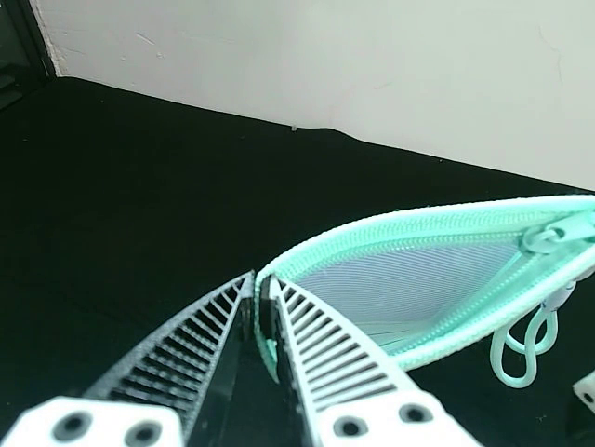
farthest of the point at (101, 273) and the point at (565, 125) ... point at (565, 125)
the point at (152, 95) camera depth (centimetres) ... 53.6
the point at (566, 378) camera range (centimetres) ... 30.9
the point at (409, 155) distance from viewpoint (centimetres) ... 49.8
